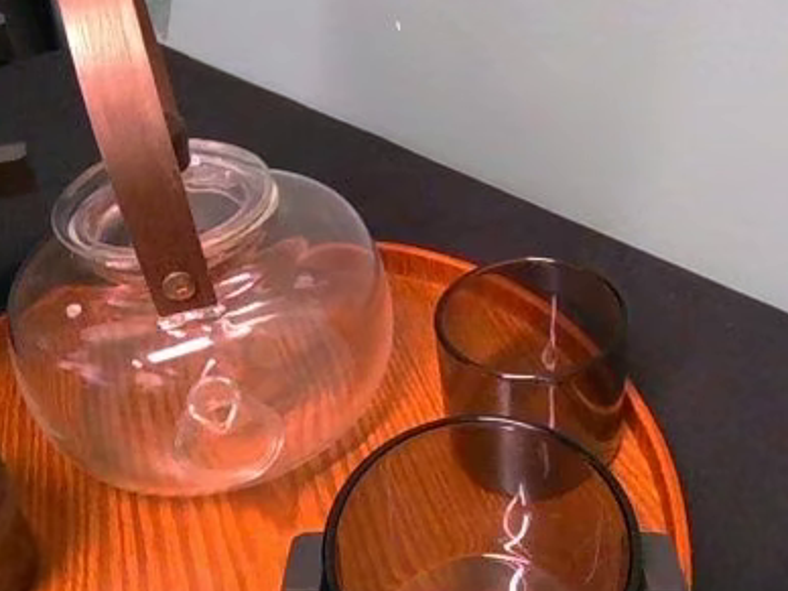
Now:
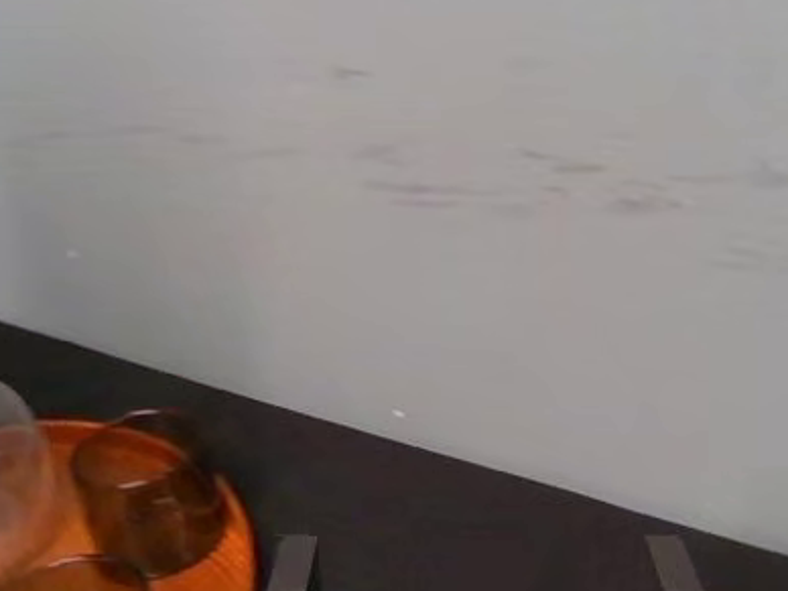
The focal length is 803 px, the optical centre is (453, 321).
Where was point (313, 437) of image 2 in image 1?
[715, 311]
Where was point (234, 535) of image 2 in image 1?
[637, 451]
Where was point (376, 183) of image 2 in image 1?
out of view
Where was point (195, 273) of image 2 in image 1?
[568, 62]
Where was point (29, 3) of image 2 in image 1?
out of view
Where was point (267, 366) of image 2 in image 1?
[647, 201]
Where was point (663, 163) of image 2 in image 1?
out of view
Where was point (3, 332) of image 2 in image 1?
[307, 118]
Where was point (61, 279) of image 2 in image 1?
[381, 59]
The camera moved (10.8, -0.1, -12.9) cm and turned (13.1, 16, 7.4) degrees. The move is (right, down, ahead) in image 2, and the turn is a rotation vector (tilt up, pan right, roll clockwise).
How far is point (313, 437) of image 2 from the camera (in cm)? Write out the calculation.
Match in image 1: (715, 311)
Lens distortion: small
Corrected for the turn = (715, 311) rotated by (-13.1, -16, -7.4) degrees = (493, 475)
Disparity in x = 493 − 313 = 180 px
Pixels from centre = 493 − 453 = 40 px
Depth = (focal length × move right − pixels from centre × move ahead) / disparity = (803 × 10.8 − 40 × (-12.9)) / 180 = (8672.4 − (-516)) / 180 = 9188.4 / 180 = 51.0 cm
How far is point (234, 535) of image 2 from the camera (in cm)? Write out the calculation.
Match in image 1: (637, 451)
Lens distortion: small
Corrected for the turn = (637, 451) rotated by (-13.1, -16, -7.4) degrees = (441, 633)
Disparity in x = 441 − 234 = 207 px
Pixels from centre = 441 − 453 = -12 px
Depth = (focal length × move right − pixels from centre × move ahead) / disparity = (803 × 10.8 − (-12) × (-12.9)) / 207 = (8672.4 − 154.8) / 207 = 8517.6 / 207 = 41.1 cm
